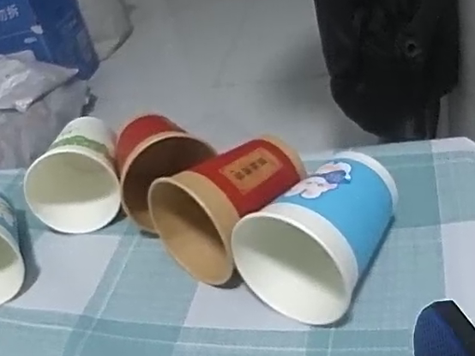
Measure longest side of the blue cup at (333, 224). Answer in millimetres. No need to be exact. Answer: About 97 millimeters.
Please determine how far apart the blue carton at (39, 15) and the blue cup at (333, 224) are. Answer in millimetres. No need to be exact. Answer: Best guess: 1353 millimeters.
